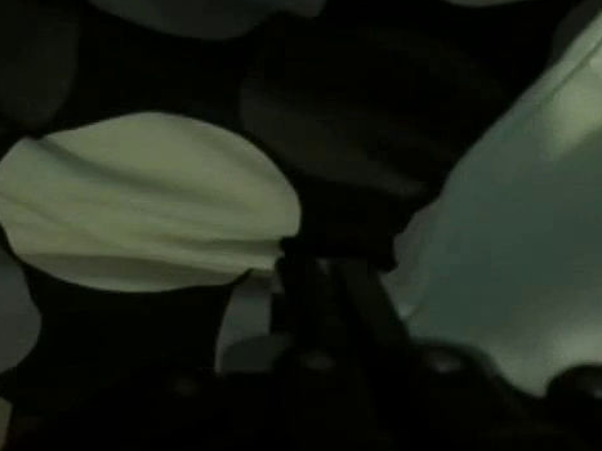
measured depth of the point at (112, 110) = 0.327 meters
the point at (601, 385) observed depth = 0.127 meters
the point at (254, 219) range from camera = 0.343 meters
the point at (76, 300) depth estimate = 0.376 meters
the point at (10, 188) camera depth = 0.344 meters
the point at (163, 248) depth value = 0.360 meters
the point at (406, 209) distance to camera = 0.333 meters
